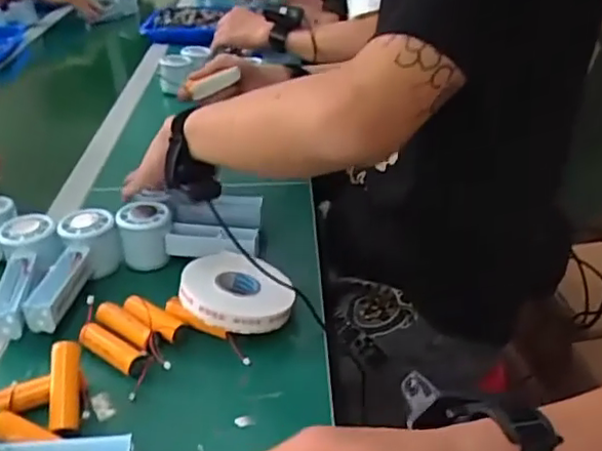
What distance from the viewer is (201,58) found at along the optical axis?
118.3cm

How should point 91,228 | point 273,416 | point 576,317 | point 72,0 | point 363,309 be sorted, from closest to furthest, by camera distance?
point 273,416
point 91,228
point 363,309
point 576,317
point 72,0

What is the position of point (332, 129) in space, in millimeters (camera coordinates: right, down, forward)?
(23, -69, 460)

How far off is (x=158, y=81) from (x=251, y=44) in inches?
8.55

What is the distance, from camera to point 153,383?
53.8 centimetres

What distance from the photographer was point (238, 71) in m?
0.800

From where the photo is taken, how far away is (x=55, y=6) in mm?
1731

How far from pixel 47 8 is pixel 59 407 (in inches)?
58.99

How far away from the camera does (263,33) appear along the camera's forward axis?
1244 millimetres

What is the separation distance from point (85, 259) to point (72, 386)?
0.171m

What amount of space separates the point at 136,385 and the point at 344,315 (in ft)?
0.960

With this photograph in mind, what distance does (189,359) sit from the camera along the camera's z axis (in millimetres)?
566

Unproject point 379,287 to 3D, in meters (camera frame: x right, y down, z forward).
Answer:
(0.093, 0.073, 0.752)

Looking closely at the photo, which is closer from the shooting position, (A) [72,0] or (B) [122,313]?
(B) [122,313]

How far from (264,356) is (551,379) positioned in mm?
545

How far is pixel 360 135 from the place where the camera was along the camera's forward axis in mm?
461

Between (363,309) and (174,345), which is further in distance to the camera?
(363,309)

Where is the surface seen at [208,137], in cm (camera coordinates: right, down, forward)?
(-8.4, -8.0, 57.7)

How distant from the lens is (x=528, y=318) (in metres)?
0.889

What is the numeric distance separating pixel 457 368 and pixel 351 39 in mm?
645

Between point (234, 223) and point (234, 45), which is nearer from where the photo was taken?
point (234, 223)

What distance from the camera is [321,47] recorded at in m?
1.139

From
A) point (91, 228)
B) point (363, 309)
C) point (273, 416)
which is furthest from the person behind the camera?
point (363, 309)
